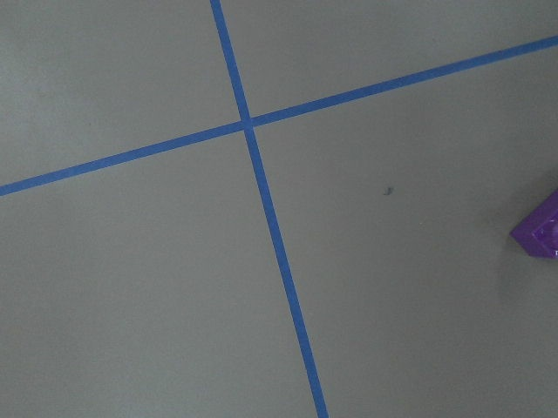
The distance from the camera to the spot at (432, 330) is 39.8 cm.
Along the camera's viewing axis, the spot at (372, 312) is 40.2 cm out.
In this image, the depth of the spot at (111, 184) is roughly 41.9 cm.
In this image, the depth of the spot at (64, 133) is roughly 42.4 cm.
